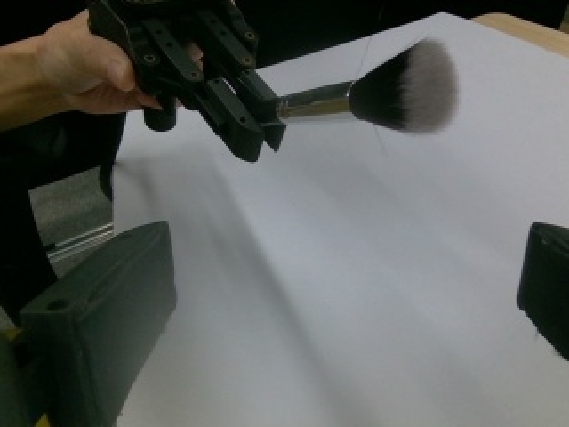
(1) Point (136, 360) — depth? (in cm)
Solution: 7.5 cm
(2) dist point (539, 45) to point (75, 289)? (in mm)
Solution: 597 mm
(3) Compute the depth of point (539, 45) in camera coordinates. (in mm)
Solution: 477 mm
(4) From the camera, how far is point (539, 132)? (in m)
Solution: 0.324 m
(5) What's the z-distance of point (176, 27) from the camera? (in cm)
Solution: 22.2 cm
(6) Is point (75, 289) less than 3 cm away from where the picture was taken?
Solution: No
